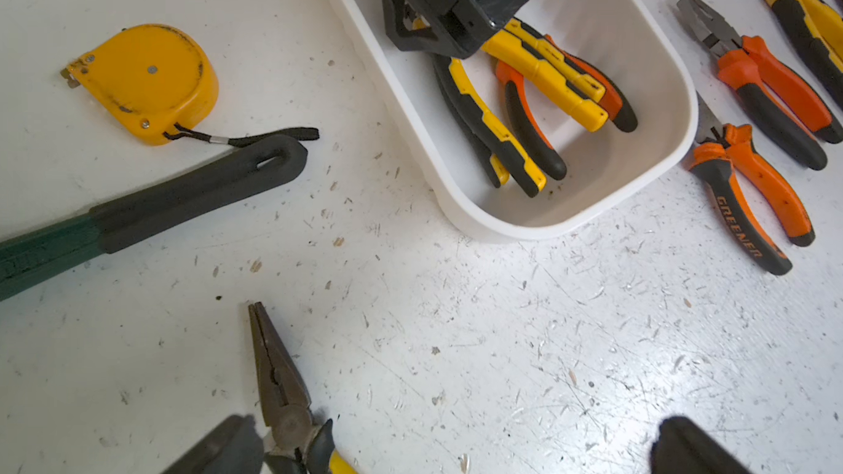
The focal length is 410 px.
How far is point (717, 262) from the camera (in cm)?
28.2
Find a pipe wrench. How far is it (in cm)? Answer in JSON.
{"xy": [63, 240], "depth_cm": 20.2}
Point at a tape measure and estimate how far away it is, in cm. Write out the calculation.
Pixel: (144, 83)
Opposite edges: (115, 118), (183, 32)
Apparent span = sqrt((183 - 115)**2 + (118 - 32)**2) = 110 px
Physical span ~ 5.8 cm
Distance = focal length * physical span / apparent span = 410 * 5.8 / 110 = 21.6 cm
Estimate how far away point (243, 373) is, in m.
0.212
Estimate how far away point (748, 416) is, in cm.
25.4
